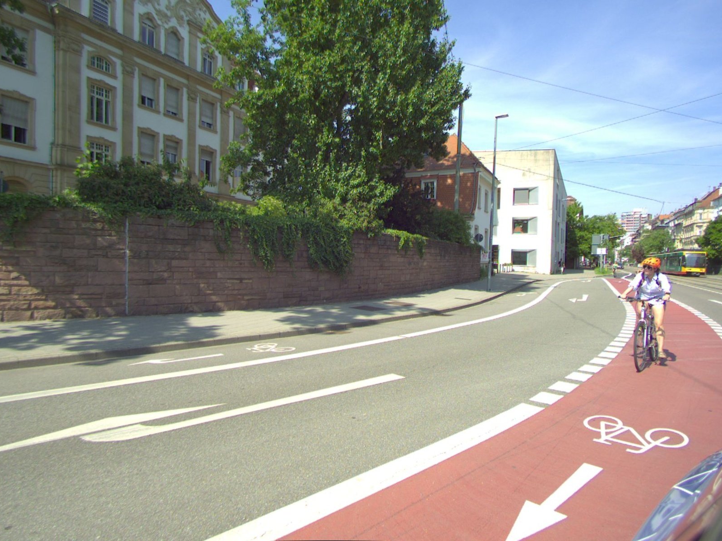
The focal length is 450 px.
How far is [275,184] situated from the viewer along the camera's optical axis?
25314mm

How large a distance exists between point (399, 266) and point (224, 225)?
849 centimetres

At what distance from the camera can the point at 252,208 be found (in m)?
14.5

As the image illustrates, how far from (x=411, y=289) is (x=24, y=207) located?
1409cm

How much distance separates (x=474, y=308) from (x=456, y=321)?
406cm

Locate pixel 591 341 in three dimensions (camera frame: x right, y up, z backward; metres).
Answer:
(4.47, -1.34, -9.10)

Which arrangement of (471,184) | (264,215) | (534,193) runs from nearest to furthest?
(264,215)
(471,184)
(534,193)

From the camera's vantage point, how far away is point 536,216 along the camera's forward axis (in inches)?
2068

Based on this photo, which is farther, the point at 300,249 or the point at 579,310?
the point at 579,310

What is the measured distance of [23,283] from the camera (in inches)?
345

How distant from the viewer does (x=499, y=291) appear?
73.3 feet

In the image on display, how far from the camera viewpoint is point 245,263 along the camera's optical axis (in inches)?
472

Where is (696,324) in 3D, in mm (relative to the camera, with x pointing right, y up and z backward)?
(8663, -1338, -12317)

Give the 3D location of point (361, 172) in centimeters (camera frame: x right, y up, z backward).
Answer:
(-2, 405, -1935)

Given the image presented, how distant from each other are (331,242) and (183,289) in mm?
4877

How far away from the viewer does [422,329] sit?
10.5m

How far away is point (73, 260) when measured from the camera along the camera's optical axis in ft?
30.4

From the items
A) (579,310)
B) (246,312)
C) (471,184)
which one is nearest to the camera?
(246,312)

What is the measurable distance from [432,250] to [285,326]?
42.9 ft

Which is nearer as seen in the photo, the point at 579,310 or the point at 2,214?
the point at 2,214

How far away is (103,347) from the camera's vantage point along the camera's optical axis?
7050 mm

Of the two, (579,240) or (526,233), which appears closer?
(526,233)

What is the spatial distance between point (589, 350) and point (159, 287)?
30.0ft
